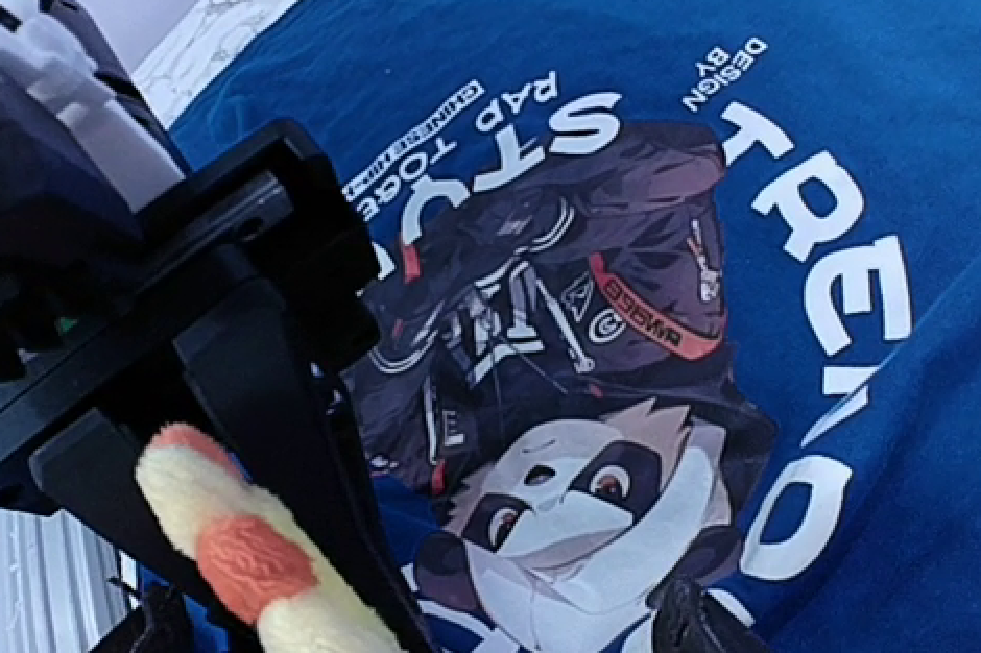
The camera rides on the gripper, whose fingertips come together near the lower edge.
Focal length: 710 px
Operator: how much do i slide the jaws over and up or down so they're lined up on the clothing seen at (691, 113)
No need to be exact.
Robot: right 9 cm / up 4 cm
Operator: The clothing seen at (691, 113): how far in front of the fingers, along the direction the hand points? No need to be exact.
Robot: 15 cm
